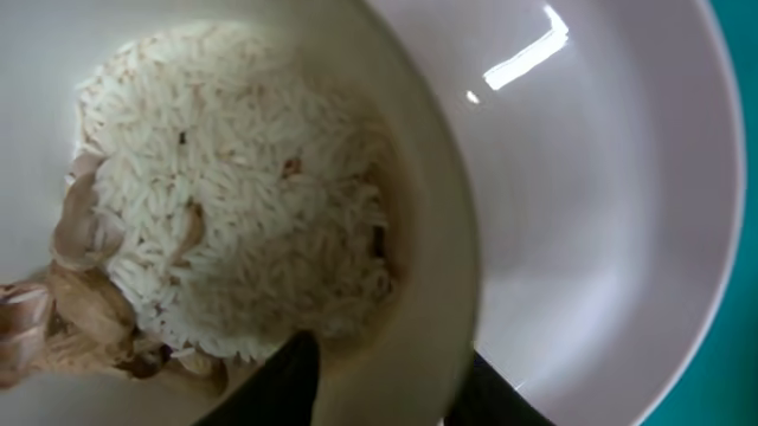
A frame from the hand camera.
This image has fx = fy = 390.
Prompt: Tell me whether the jaws would still fall short of the plate located at 616,237 once pushed 1 cm along their axis.
Response: yep

Prompt: Report the horizontal and vertical correction that brings the gripper in line with the plate located at 616,237. In cm, please. Reply in plain English.
Response: Needs 6.7 cm to the right and 1.9 cm up to point at the plate located at 616,237.

